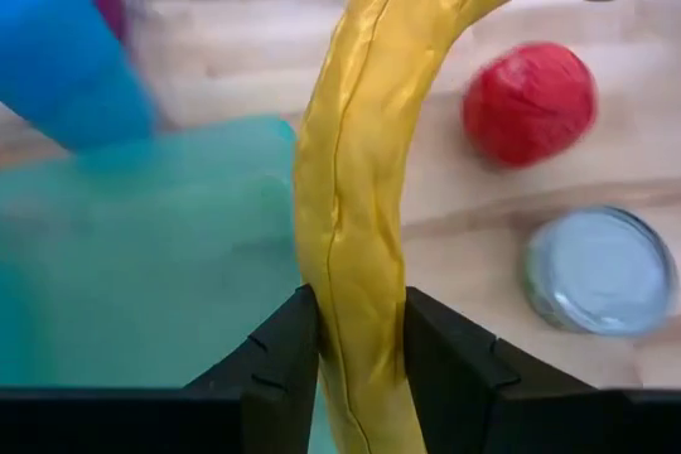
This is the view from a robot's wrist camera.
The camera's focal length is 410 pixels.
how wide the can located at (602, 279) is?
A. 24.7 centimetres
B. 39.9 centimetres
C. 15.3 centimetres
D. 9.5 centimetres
D
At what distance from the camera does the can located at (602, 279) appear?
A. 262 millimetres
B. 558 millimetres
A
